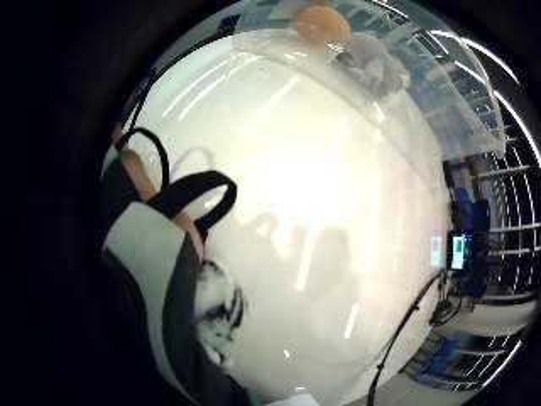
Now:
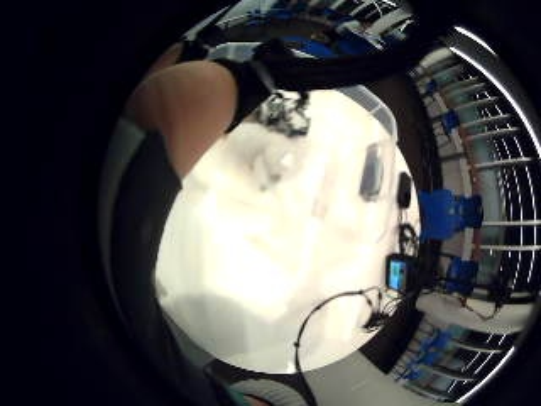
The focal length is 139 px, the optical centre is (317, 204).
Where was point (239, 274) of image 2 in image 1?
[343, 234]
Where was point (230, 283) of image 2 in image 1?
[315, 249]
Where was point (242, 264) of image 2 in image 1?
[356, 214]
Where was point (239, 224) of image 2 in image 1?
[364, 151]
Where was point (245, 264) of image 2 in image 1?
[362, 216]
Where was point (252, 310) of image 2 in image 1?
[330, 326]
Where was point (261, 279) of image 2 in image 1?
[374, 256]
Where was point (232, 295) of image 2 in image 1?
[304, 283]
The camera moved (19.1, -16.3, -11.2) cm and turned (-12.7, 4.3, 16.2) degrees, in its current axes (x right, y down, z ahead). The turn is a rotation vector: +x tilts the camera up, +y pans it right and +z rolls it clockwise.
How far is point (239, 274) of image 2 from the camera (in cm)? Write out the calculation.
In image 1: (343, 234)
Lens distortion: too large to triangulate
Depth by eye ≈ 24.9 cm
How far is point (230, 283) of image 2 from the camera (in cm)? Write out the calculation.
In image 1: (315, 249)
Lens distortion: too large to triangulate
Depth by eye ≈ 23.7 cm
